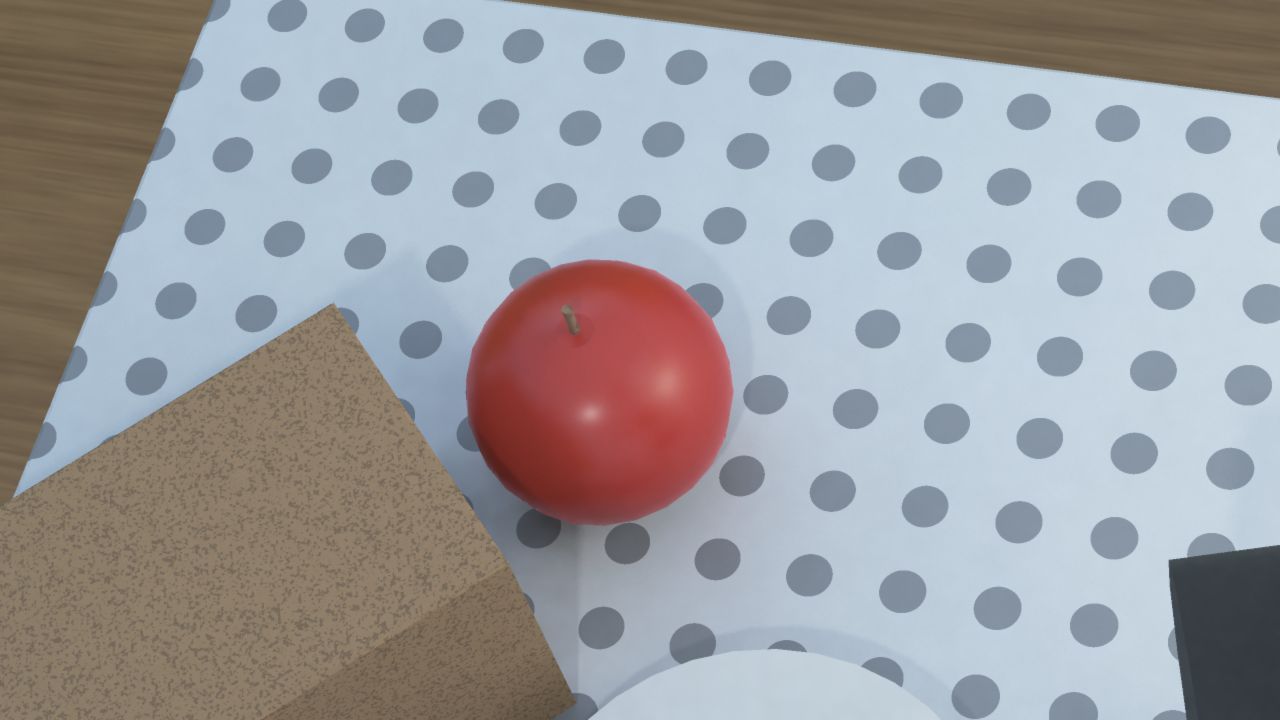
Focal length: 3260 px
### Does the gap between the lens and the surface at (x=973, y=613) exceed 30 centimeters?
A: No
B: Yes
B

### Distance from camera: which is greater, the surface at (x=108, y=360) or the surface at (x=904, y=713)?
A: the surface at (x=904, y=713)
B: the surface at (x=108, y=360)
B

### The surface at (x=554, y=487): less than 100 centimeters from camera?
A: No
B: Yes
B

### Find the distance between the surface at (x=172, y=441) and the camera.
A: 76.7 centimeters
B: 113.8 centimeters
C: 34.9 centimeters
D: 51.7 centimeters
A

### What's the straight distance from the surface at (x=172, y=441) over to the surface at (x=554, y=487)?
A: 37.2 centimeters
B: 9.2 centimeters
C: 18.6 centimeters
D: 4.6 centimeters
B

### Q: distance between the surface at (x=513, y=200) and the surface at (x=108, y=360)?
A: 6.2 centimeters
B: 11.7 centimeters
B

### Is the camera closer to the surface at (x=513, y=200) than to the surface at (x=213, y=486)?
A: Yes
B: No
B

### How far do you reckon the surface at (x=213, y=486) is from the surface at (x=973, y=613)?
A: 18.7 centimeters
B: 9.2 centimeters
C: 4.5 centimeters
A

